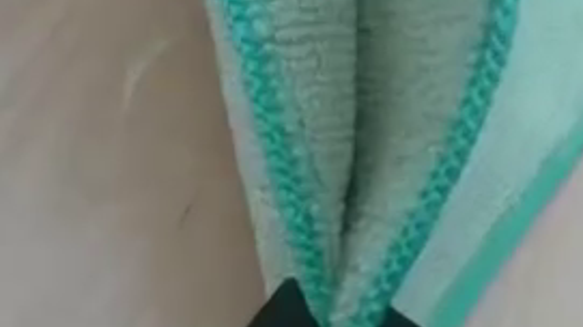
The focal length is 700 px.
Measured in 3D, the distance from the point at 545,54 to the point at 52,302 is 14.0 cm.
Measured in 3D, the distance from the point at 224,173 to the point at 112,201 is 2.4 cm.
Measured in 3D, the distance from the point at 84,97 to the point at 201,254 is 4.3 cm.
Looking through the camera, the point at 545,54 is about 19.0 cm away.
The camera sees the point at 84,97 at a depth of 14.8 cm.
